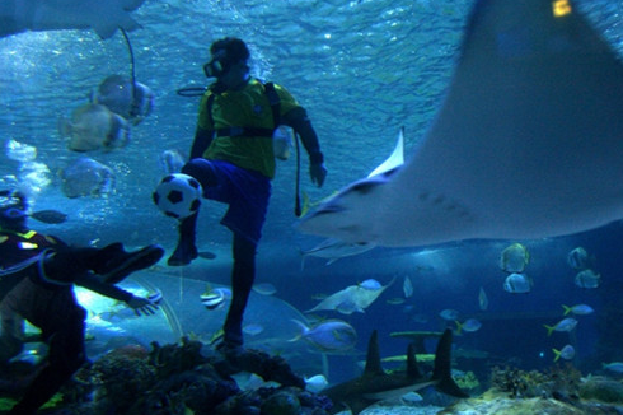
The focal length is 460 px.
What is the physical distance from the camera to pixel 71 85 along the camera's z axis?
8.31 m

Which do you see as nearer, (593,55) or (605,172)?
(593,55)

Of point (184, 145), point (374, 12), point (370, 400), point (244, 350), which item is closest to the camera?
point (244, 350)

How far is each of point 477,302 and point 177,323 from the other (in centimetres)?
2138

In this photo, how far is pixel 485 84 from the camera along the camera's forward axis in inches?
78.3

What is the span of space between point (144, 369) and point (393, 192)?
3.08 meters

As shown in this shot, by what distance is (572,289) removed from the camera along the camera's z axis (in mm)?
26876

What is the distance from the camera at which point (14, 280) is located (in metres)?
3.68

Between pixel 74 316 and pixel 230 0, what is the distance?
5.85 meters

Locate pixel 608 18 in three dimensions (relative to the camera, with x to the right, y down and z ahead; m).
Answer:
(4.92, -3.22, 9.25)

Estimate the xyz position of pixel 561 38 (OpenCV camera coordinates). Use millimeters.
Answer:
(872, -608, 1919)

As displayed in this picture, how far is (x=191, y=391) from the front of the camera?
142 inches

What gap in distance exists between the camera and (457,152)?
7.14 ft

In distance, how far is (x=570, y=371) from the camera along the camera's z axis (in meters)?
6.78

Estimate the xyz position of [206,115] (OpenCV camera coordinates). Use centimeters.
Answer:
(-105, -90, 442)

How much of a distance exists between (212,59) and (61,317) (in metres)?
2.67

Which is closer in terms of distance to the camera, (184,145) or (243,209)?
(243,209)

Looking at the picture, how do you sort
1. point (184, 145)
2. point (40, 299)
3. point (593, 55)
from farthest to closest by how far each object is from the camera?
point (184, 145)
point (40, 299)
point (593, 55)

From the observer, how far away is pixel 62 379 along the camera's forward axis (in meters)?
3.25

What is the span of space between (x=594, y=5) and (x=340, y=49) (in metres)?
4.10

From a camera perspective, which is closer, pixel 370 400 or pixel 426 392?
pixel 370 400

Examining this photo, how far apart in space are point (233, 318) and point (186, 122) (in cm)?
755

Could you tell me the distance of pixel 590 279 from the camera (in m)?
10.8
